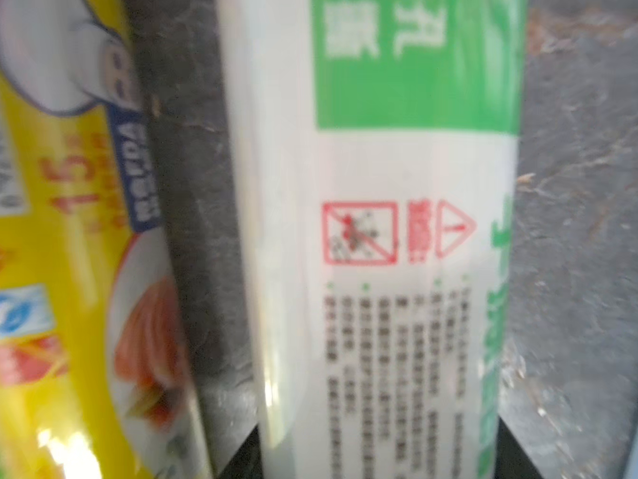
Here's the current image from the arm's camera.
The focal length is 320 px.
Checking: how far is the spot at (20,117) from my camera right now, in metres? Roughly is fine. Close to 0.07 m.
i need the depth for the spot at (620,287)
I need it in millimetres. The spot at (620,287) sits about 94 mm away.
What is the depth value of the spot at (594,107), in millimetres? Maybe 85 mm.
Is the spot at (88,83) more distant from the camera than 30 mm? yep
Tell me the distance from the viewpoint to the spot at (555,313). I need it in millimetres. The spot at (555,313) sits about 99 mm away.
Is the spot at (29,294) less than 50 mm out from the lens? nope
